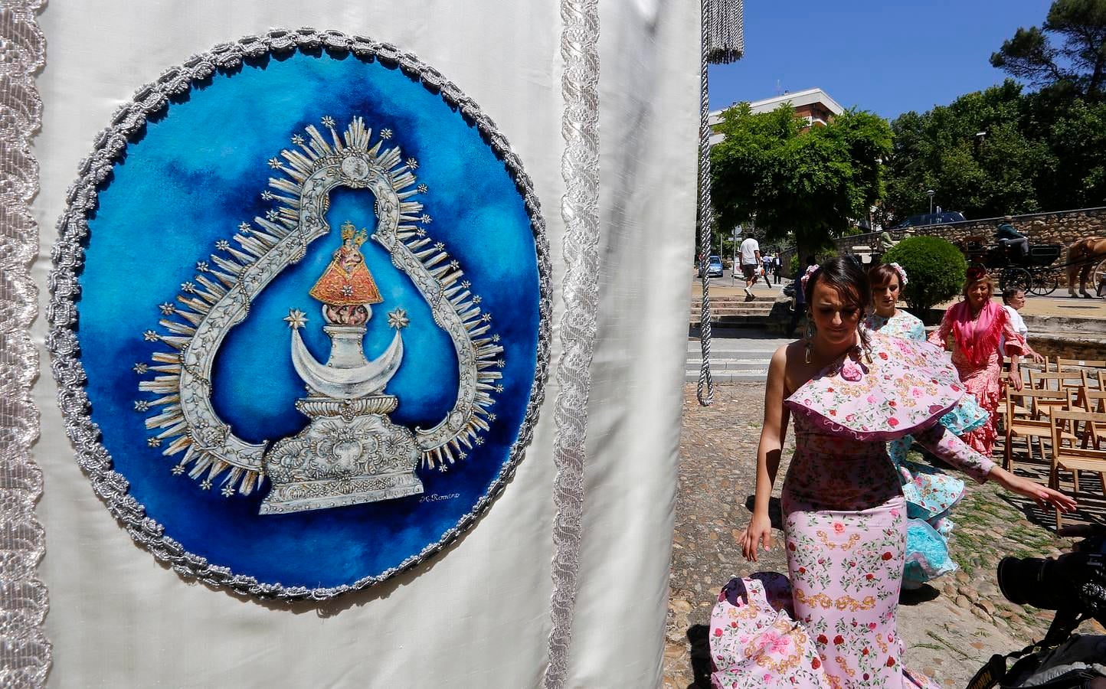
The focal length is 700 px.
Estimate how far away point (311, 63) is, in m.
1.21
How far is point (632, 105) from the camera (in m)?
1.60
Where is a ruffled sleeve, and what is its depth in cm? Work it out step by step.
Position in the image: (881, 390)
Edges: (789, 408), (957, 375)
Apparent span = √((957 - 789)² + (408 - 375)²) = 171 px
Actual span ≈ 53.7 cm
Distance from the camera = focal length · actual span / apparent span = 700 · 53.7 / 171 = 219.8 cm
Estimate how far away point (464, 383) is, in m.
1.36
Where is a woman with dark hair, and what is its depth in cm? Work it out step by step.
Position in the image: (914, 475)
Edges: (893, 263), (939, 575)
Apparent span = √((939 - 893)² + (575 - 263)²) = 315 px
Actual span ≈ 151.3 cm
Distance from the camera = focal length · actual span / apparent span = 700 · 151.3 / 315 = 336.2 cm
